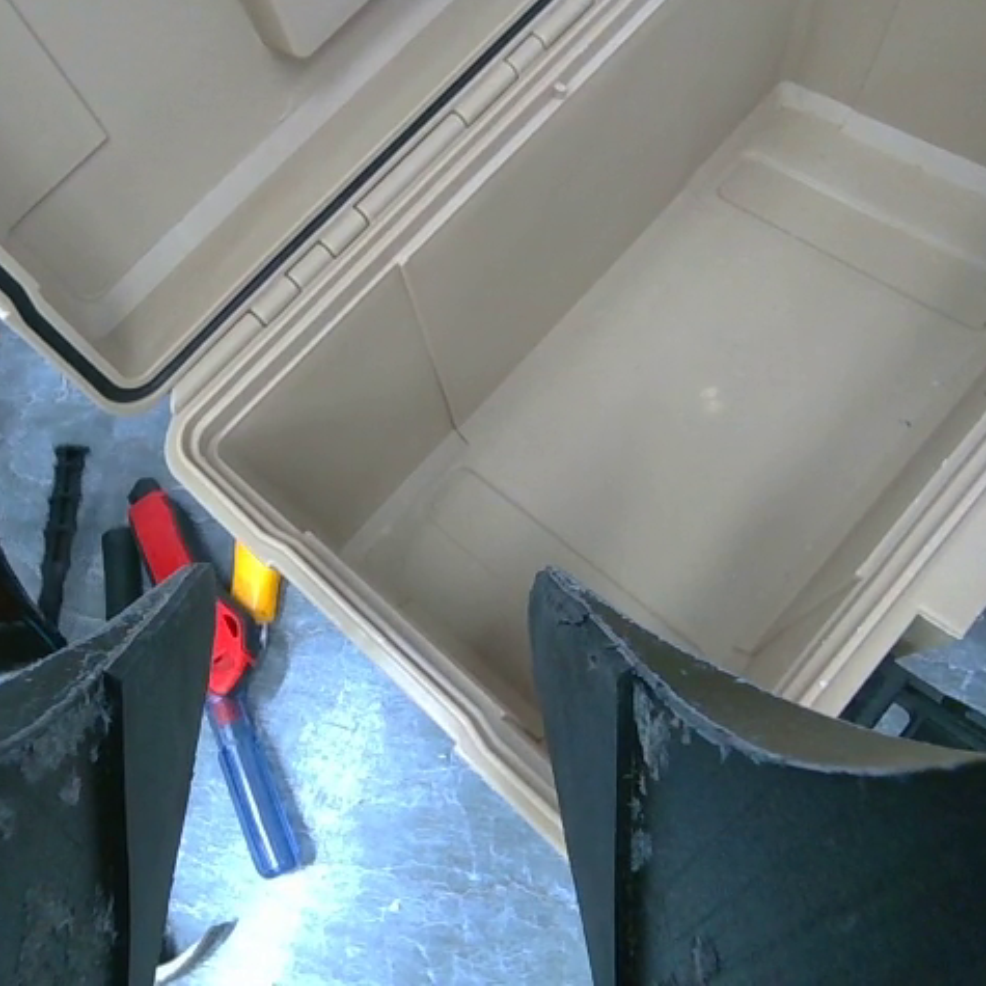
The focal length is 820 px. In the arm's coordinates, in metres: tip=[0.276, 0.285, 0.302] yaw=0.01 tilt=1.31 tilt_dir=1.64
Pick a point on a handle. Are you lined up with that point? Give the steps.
Handle: pixel (275, 852)
Where the gripper would land if lowered straight down: (456, 695)
Gap right in the picture ≈ -0.112 m
Gap up in the picture ≈ -0.044 m
Picture right, in the arm's axes = (cos(yaw), sin(yaw)) = (cos(0.01), sin(0.01)) = (1.000, 0.010)
Picture up, in the arm's axes = (-sin(yaw), cos(yaw)) = (-0.010, 1.000)
Move = gap right · picture right + gap up · picture up = -0.112 · (1.000, 0.010) + (-0.044) · (-0.010, 1.000) = (-0.112, -0.045) m
New position = tip + move = (0.276, 0.285) + (-0.112, -0.045) = (0.164, 0.240) m
Distance to move = √((-0.112)² + (-0.045)²) = 0.121 m
Lined up (within 0.02 m)? 0.121 ≥ 0.02, so no
